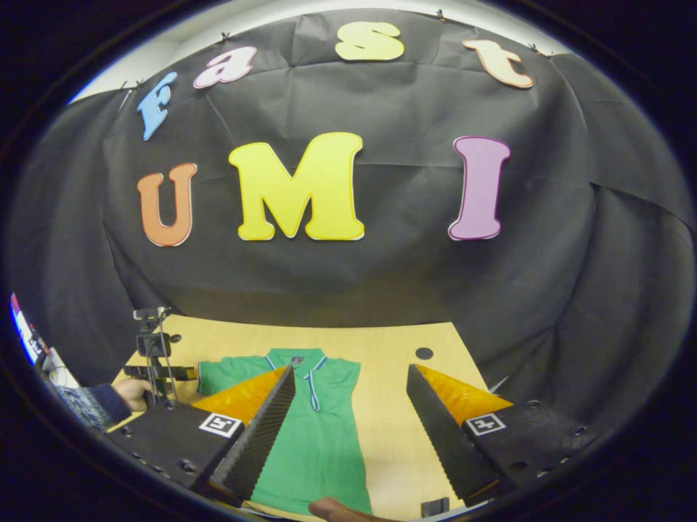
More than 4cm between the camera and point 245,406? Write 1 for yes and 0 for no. 1
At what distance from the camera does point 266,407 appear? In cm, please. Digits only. 8.7
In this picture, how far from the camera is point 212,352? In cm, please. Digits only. 60.6
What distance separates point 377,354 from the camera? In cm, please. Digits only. 63.5
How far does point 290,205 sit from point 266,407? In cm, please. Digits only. 55.4
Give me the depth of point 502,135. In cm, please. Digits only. 42.4
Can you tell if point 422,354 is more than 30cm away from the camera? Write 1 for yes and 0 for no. 1
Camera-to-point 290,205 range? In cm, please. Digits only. 57.1
